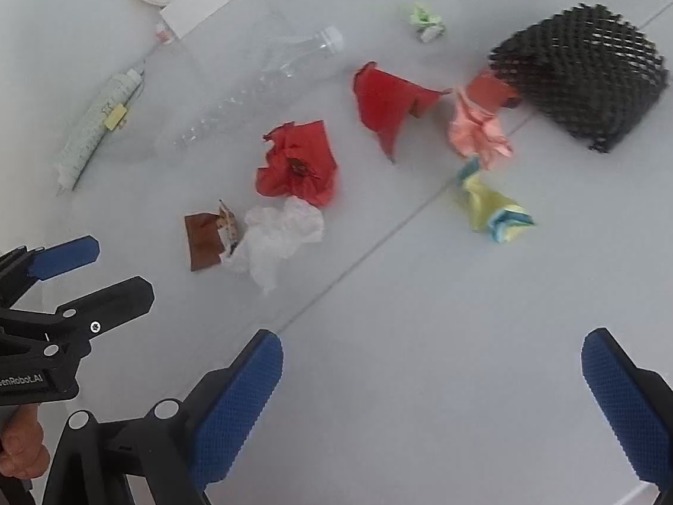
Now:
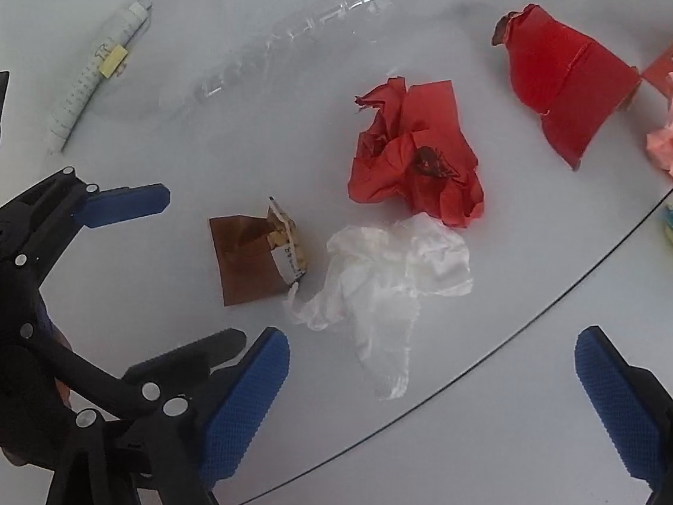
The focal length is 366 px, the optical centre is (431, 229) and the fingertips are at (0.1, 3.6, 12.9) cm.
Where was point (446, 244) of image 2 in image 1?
[306, 212]
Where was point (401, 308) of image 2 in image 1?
[279, 249]
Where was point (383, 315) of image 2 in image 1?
[268, 253]
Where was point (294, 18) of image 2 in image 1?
[235, 89]
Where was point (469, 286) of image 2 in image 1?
[321, 235]
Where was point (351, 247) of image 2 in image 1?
[256, 218]
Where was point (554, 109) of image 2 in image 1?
[382, 127]
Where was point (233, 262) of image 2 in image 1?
[197, 242]
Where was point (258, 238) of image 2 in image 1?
[211, 224]
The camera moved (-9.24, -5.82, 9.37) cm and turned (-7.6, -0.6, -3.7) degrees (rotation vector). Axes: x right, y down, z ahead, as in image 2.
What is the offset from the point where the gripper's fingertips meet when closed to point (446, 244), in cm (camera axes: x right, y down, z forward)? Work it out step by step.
In image 1: (306, 212)
Lens distortion: small
Corrected for the turn = (306, 212) rotated by (7.6, 0.6, 3.7) degrees = (311, 155)
Disparity in x = 311 - 446 = -135 px
Pixels from centre = 311 - 431 = -120 px
Depth = (focal length * move right - pixels from centre * move ahead) / disparity = (366 * (-9.24) - (-120) * 9.37) / (-135) = (-3381.84 - (-1124.4)) / (-135) = -2257.44 / (-135) = 16.7 cm
Right of the camera = (x - centre x) * depth / focal length = (446 - 431) * 16.7 / 366 = 0.7 cm
Down from the camera = (y - centre y) * depth / focal length = (244 - 229) * 16.7 / 366 = 0.7 cm
Offset = (right, down, depth) - fingertips = (0.7, 0.7, 16.7) - (0.1, 3.6, 12.9) = (0.6, -2.9, 3.8) cm
Between the fingers? no
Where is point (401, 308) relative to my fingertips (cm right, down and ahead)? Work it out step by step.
In image 1: (279, 249)
Lens distortion: too large to triangulate
Depth: about 14.9 cm
Right of the camera = (x - centre x) * depth / focal length = (401 - 431) * 14.9 / 366 = -1.2 cm
Down from the camera = (y - centre y) * depth / focal length = (308 - 229) * 14.9 / 366 = 3.2 cm
Offset = (right, down, depth) - fingertips = (-1.2, 3.2, 14.9) - (0.1, 3.6, 12.9) = (-1.3, -0.4, 2.0) cm
Between the fingers? no
